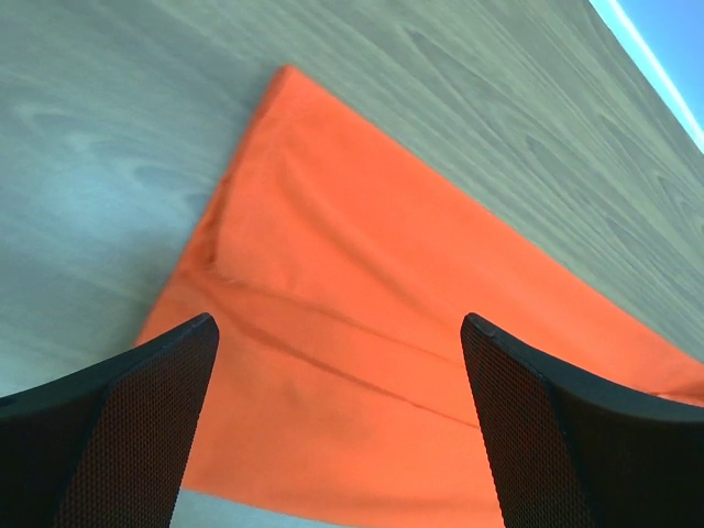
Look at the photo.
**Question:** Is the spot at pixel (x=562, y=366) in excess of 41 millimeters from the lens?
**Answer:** Yes

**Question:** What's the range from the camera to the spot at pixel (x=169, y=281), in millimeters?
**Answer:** 218 millimeters

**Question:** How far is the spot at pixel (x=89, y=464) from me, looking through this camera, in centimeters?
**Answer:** 7.9 centimeters

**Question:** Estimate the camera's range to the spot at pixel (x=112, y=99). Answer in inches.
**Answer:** 8.0 inches

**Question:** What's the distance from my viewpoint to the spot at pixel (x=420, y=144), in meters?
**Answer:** 0.283 meters

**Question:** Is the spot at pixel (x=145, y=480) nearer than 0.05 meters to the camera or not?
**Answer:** No

